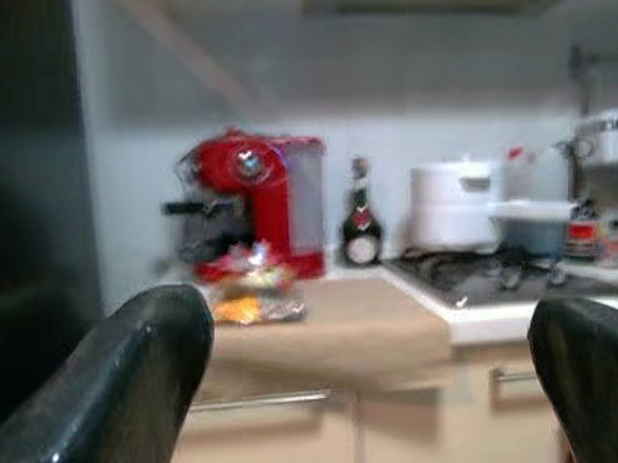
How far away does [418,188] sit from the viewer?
1.012 metres

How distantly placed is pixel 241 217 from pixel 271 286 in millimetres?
371

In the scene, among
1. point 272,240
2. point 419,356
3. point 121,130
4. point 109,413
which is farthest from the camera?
point 121,130

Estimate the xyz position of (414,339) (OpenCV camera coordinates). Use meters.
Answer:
(0.132, 0.136, 0.633)

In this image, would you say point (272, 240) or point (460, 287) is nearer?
point (460, 287)

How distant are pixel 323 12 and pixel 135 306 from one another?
45.05 inches

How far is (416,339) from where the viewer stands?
63.4cm

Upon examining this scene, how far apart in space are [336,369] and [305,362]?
0.039m

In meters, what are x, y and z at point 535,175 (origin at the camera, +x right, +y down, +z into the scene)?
(0.467, -0.116, 1.048)

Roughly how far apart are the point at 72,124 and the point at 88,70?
163 millimetres

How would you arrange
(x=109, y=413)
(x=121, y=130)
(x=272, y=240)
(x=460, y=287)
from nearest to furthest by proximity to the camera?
(x=109, y=413) < (x=460, y=287) < (x=272, y=240) < (x=121, y=130)

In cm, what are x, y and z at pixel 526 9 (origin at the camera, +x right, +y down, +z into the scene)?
(47.9, -48.9, 113.4)

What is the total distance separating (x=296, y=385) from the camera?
62.3 cm

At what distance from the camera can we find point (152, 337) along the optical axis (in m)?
0.075

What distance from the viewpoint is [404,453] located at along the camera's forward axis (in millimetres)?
675

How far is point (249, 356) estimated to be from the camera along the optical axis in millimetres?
610

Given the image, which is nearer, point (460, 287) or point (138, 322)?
point (138, 322)

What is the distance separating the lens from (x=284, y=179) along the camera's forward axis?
3.084 ft

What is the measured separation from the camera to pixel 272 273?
2.262ft

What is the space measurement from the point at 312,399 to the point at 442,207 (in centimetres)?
48.6

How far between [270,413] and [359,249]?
19.71 inches

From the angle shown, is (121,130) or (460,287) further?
(121,130)

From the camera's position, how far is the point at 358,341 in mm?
628
